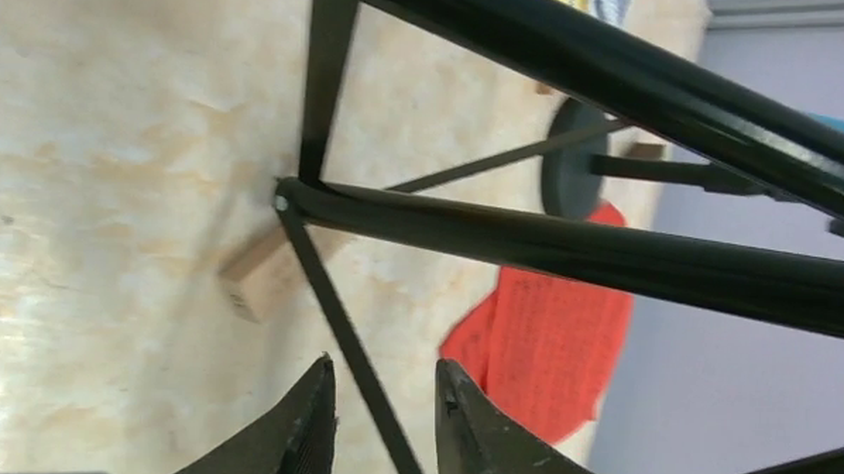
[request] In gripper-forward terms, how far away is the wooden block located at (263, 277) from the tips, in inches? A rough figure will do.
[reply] 4
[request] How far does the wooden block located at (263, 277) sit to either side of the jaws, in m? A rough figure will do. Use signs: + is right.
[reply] -0.05
